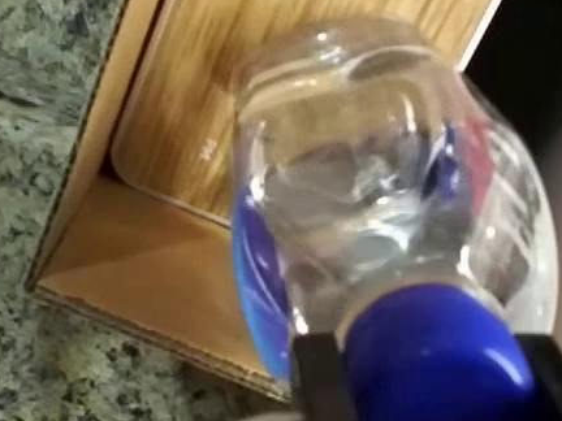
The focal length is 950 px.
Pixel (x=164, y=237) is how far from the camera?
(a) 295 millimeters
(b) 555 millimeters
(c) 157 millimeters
a
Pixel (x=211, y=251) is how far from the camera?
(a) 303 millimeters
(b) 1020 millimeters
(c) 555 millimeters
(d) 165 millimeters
a
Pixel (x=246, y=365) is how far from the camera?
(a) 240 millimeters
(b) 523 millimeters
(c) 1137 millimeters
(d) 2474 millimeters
a
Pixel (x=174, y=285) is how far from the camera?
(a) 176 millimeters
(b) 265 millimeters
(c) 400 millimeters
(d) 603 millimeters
b
